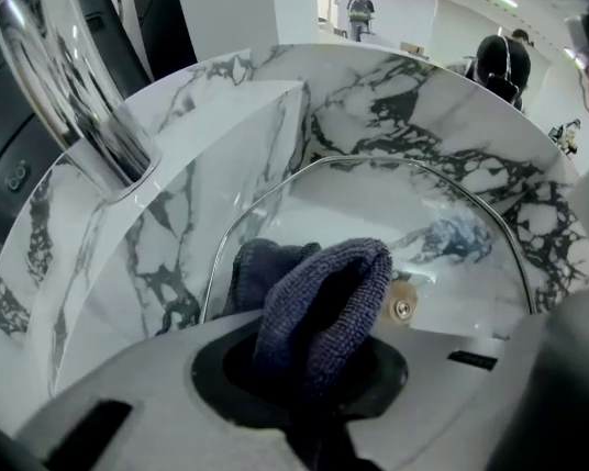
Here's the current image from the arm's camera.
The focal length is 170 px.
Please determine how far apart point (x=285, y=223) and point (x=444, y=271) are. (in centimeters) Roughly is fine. 20 centimeters
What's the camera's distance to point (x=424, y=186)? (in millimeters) Looks like 190 millimeters.
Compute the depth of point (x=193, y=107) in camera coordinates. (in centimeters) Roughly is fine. That's 12 centimeters.
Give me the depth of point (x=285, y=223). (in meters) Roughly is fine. About 0.20 meters from the camera.
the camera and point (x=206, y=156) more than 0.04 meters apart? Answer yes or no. yes
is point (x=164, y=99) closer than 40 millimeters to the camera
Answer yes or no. no
